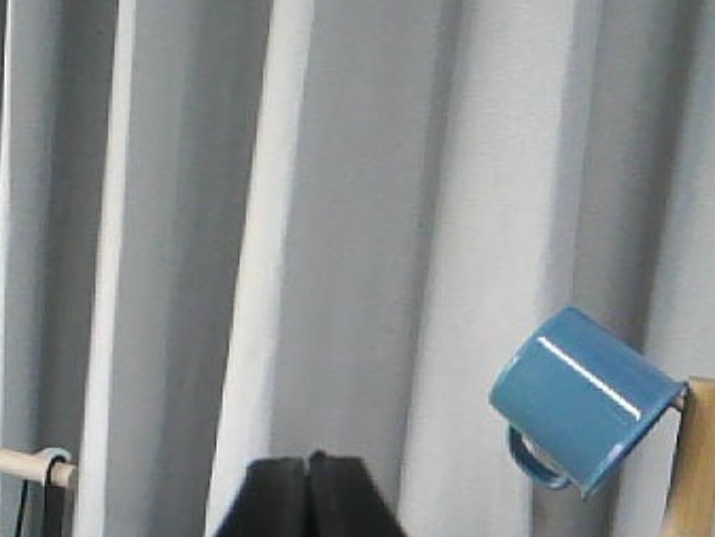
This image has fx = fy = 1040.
**In the robot's view, is the blue mug narrower than 5.6 in? (Y/N)**
Y

**To be horizontally centred in the wrist-camera photo, does the blue mug need to move right or left?**
left

